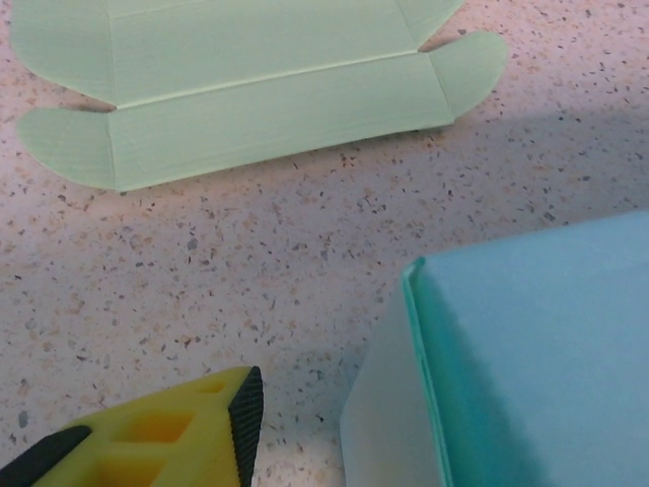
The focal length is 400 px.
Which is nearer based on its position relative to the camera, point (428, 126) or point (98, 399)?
point (98, 399)

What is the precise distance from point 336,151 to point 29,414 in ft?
0.514

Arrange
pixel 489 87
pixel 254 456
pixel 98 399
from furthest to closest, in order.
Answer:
pixel 489 87
pixel 98 399
pixel 254 456

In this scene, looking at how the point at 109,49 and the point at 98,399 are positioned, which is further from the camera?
the point at 109,49

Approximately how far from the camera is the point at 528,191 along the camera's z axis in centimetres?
17.6

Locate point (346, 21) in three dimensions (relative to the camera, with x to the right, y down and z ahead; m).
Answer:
(0.011, -0.109, 0.194)

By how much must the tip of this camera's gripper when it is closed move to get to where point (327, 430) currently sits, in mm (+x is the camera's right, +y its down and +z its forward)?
(0, 34, 50)

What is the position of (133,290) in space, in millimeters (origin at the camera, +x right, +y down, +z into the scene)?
(-76, 19, 156)

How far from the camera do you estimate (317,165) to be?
17.6cm

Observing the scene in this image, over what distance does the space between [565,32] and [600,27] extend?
20mm

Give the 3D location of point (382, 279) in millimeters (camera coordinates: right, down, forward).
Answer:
(24, 15, 161)

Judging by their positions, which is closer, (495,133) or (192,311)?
(192,311)

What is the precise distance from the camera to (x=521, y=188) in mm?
176

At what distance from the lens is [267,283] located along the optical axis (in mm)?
159

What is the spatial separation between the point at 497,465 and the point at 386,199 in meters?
0.129

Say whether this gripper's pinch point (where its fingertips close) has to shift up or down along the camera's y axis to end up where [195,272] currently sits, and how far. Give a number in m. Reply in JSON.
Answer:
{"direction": "up", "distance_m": 0.022}

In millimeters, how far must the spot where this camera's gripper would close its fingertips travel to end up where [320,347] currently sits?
59

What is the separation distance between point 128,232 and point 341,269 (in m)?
0.090

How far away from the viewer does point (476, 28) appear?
20.4 centimetres

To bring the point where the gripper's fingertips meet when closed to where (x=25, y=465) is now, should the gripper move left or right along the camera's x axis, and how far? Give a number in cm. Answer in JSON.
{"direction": "left", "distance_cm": 4.2}

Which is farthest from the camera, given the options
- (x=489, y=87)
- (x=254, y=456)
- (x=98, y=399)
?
(x=489, y=87)

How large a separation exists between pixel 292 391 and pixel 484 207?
0.365 feet

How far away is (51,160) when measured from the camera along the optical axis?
149mm

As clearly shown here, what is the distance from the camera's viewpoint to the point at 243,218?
0.548 ft

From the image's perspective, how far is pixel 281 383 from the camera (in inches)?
5.81

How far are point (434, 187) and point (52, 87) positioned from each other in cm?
18.3

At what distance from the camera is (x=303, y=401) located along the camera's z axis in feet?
0.479
